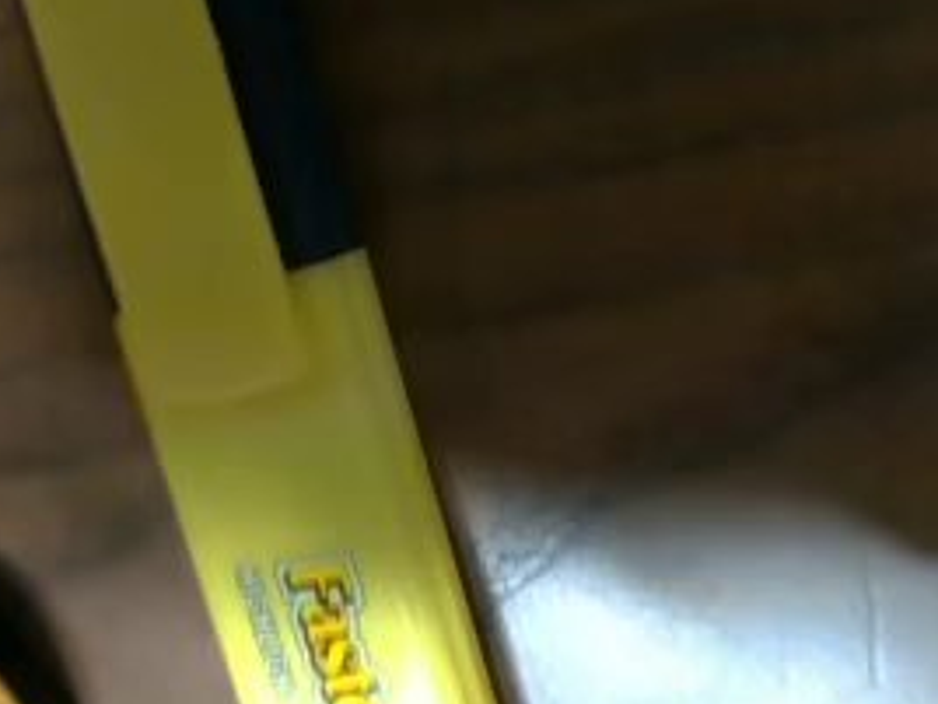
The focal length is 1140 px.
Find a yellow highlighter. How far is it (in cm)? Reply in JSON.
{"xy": [250, 327], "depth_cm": 10.4}
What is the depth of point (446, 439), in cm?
11.8
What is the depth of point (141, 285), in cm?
10.4
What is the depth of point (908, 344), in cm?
11.0
